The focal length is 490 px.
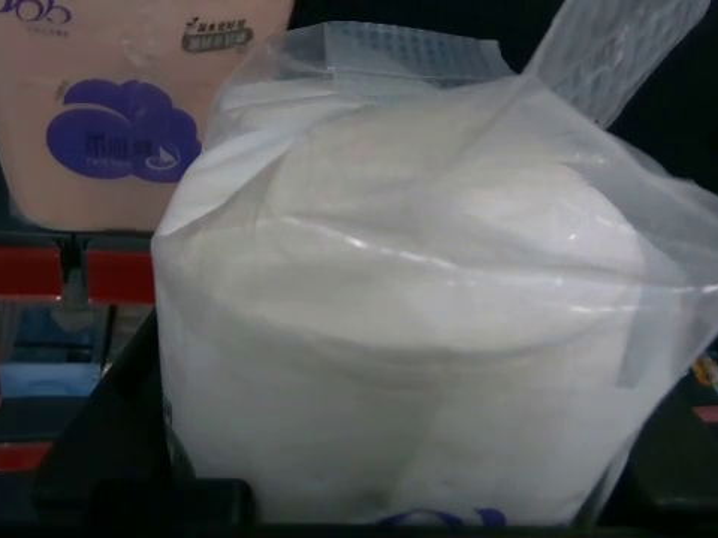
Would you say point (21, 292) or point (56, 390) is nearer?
point (21, 292)

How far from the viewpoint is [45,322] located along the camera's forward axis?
62.2cm

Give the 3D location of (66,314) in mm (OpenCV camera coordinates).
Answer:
(-397, 62, 634)

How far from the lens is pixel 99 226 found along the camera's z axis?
296 millimetres

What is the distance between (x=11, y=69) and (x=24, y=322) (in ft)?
1.705

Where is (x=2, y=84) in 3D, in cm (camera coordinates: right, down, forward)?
(-16.6, -8.6, 21.4)

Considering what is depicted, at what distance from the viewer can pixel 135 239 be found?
310 millimetres

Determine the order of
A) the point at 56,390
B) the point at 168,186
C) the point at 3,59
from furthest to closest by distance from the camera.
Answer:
the point at 56,390
the point at 168,186
the point at 3,59

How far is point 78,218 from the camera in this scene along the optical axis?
0.943ft

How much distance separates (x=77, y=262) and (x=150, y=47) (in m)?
0.162

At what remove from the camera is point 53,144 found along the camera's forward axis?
0.805 feet

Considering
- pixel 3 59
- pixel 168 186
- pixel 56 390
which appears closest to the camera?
pixel 3 59

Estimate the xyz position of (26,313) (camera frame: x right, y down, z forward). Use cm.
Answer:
(-44.4, 5.9, 61.8)

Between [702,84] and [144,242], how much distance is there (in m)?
0.788

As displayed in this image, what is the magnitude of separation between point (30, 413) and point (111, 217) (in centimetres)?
46.1

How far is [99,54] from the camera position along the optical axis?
21.3 cm

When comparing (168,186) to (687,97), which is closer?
(168,186)

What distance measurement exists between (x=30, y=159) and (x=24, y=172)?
0.012 meters

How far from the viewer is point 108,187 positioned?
0.274 m

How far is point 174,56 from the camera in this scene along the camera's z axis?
22.0cm

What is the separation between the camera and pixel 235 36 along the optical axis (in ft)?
0.728

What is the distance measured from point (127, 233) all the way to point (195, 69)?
12.8 cm

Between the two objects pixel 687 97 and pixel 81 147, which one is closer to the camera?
pixel 81 147
